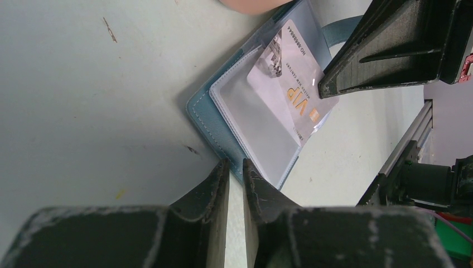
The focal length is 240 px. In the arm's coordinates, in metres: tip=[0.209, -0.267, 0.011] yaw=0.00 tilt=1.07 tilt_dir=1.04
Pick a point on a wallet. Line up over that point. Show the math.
Wallet: at (232, 148)
Going straight down, the gripper lands at: (226, 162)
Offset right in the picture ≈ -0.003 m
Offset up in the picture ≈ 0.010 m
Picture right, in the arm's axes = (cos(yaw), sin(yaw)) = (cos(0.00), sin(0.00)) = (1.000, 0.000)
Picture up, in the arm's axes = (-sin(yaw), cos(yaw)) = (0.000, 1.000)
Move = offset right * picture right + offset up * picture up = -0.003 * (1.000, 0.000) + 0.010 * (0.000, 1.000) = (-0.003, 0.010) m
New position = tip + move = (0.209, -0.267) + (-0.003, 0.010) = (0.206, -0.257) m
Length of the move = sqrt((-0.003)^2 + 0.010^2) = 0.010 m
Lined up to begin with (within 0.02 m)? 0.010 < 0.02, so yes
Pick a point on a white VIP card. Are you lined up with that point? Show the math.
White VIP card: at (286, 73)
Going straight down, the gripper lands at: (226, 162)
Offset right in the picture ≈ 0.042 m
Offset up in the picture ≈ 0.061 m
Picture right, in the arm's axes = (cos(yaw), sin(yaw)) = (cos(0.00), sin(0.00)) = (1.000, 0.000)
Picture up, in the arm's axes = (-sin(yaw), cos(yaw)) = (0.000, 1.000)
Move = offset right * picture right + offset up * picture up = 0.042 * (1.000, 0.000) + 0.061 * (0.000, 1.000) = (0.042, 0.061) m
New position = tip + move = (0.209, -0.267) + (0.042, 0.061) = (0.251, -0.206) m
Length of the move = sqrt(0.042^2 + 0.061^2) = 0.074 m
Lined up (within 0.02 m)? 0.074 >= 0.02, so no
